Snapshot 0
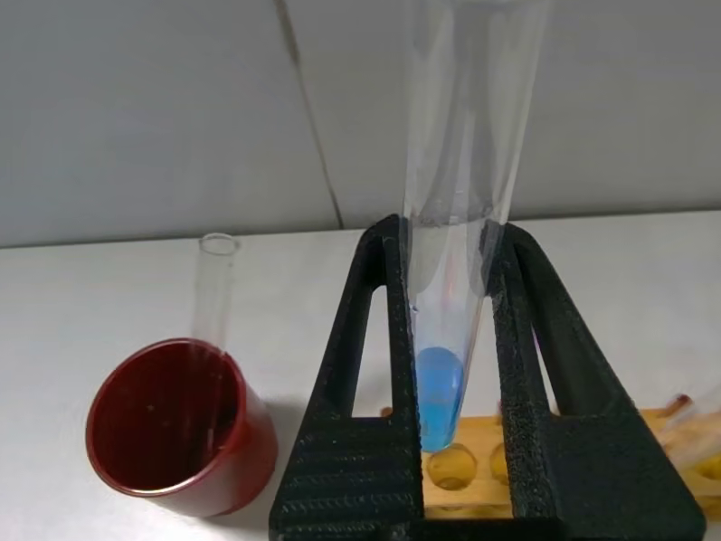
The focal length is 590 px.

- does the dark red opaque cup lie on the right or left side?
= left
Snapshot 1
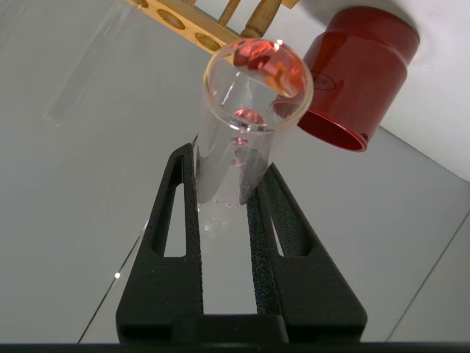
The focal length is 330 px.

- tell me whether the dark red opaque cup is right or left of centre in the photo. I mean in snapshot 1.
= right
